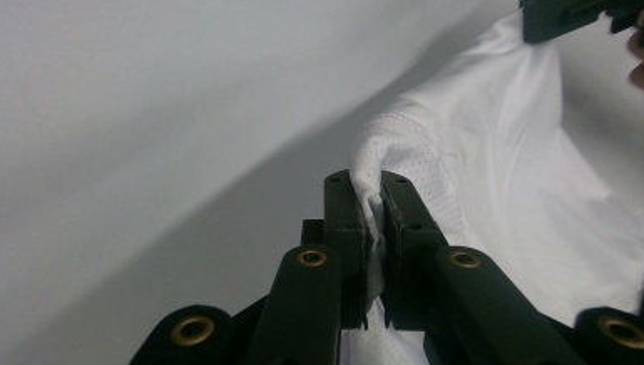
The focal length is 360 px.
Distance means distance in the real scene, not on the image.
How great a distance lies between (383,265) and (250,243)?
7.5cm

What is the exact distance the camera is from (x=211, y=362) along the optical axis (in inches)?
2.04

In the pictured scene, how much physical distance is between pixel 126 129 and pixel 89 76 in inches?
1.30

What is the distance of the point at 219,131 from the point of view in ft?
0.553

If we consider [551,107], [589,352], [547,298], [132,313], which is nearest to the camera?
[589,352]

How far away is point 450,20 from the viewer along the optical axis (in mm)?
279

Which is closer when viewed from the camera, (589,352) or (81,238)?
(589,352)

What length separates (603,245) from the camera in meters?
0.218

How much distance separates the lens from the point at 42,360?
11.5cm

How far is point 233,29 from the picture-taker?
0.206m

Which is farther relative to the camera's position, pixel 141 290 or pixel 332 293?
pixel 141 290

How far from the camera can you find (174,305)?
0.132 metres

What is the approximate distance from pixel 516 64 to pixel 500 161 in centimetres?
5.8

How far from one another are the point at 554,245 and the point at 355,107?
5.63 inches

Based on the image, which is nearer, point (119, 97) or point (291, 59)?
point (119, 97)

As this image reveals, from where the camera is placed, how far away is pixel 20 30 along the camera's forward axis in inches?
6.52

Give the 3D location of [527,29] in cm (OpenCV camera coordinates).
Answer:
(11.8, -8.8, 20.2)

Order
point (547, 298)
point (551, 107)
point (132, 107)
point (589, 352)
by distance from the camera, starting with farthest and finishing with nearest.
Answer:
point (551, 107)
point (547, 298)
point (132, 107)
point (589, 352)

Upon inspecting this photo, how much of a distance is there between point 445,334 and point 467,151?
158 mm

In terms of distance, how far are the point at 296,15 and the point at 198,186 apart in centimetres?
13.5

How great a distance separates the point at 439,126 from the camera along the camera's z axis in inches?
6.83

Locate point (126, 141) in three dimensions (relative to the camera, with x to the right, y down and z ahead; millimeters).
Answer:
(-83, -17, 156)

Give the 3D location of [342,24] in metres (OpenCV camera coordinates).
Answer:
(0.013, -0.104, 0.236)
